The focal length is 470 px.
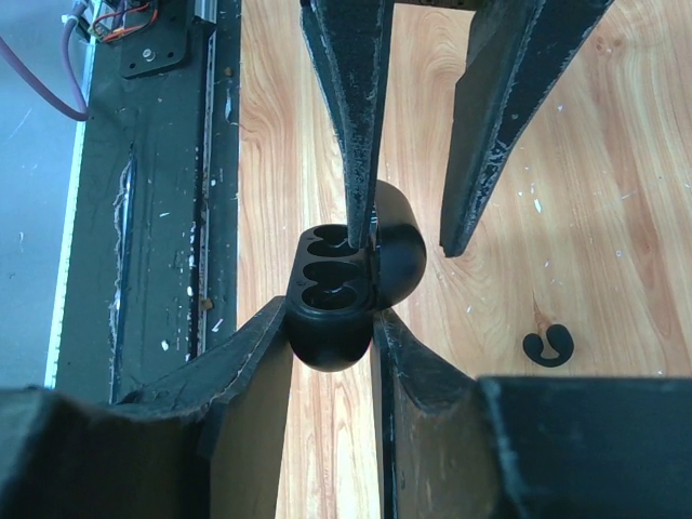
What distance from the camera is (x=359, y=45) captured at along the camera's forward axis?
0.100 metres

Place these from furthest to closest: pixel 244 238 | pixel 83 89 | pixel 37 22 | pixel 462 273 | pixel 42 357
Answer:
pixel 37 22 > pixel 83 89 > pixel 42 357 > pixel 244 238 > pixel 462 273

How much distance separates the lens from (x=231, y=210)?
36.1cm

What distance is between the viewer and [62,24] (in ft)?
1.554

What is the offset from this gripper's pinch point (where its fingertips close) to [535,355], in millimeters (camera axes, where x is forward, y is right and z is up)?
(115, 113, -38)

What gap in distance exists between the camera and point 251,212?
0.352 m

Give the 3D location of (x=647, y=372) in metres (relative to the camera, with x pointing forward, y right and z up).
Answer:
(0.251, 0.165, -0.062)

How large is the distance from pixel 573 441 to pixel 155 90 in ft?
1.488

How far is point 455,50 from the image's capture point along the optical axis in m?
0.337

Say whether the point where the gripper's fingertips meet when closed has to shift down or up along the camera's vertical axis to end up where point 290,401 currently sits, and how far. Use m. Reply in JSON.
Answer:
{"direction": "down", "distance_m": 0.076}

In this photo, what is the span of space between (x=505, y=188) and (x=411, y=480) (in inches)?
10.59

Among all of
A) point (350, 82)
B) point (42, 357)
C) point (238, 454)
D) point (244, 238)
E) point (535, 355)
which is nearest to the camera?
point (238, 454)

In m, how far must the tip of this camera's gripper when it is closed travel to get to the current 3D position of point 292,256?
0.186

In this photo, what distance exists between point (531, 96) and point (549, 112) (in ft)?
0.746

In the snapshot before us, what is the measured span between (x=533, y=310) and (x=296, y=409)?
16.1 cm

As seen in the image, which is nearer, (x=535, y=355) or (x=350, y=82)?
(x=350, y=82)

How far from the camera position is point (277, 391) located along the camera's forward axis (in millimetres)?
117

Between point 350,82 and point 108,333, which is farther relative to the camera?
point 108,333

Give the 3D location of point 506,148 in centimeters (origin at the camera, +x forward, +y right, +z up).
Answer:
(11.4, 4.0, 2.7)

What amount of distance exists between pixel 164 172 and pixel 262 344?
32.1 centimetres

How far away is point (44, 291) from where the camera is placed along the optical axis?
38.7 centimetres

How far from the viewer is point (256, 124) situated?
0.372m

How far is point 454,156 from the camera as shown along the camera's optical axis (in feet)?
0.442

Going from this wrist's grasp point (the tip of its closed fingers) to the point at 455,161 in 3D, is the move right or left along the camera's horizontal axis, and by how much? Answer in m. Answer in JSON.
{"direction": "right", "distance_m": 0.036}

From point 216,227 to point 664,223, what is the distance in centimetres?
30.2

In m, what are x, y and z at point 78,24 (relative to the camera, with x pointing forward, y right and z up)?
(0.464, -0.270, 0.237)
